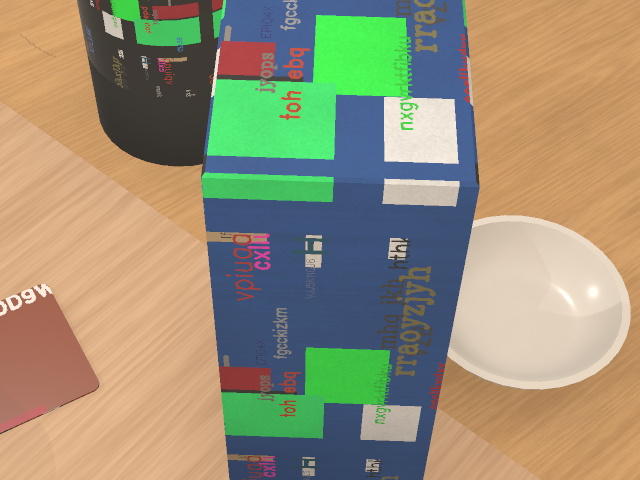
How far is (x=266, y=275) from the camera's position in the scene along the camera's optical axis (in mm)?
269

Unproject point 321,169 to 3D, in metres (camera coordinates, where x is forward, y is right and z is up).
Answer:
(0.243, 0.000, 0.015)

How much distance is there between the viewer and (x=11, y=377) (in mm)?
410

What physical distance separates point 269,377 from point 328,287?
1.73 inches

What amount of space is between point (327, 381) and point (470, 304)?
0.453 ft

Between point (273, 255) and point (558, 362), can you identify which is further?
point (558, 362)

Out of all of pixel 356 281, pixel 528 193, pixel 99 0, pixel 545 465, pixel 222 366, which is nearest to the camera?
pixel 356 281

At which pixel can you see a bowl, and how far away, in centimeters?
(536, 305), 43.1 centimeters

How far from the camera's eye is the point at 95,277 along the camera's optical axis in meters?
0.440

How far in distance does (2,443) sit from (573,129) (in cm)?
27.1

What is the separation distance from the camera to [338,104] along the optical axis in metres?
0.256

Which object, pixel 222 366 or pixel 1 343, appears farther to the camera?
pixel 1 343

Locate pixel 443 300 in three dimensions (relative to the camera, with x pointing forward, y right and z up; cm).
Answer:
(27.4, 3.0, -1.5)

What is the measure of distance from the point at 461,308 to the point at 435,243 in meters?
0.176

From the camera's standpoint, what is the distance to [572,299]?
43.2 centimetres

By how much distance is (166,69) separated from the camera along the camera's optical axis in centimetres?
43.5

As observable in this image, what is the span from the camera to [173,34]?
421 mm

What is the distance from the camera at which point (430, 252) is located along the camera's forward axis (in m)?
0.260
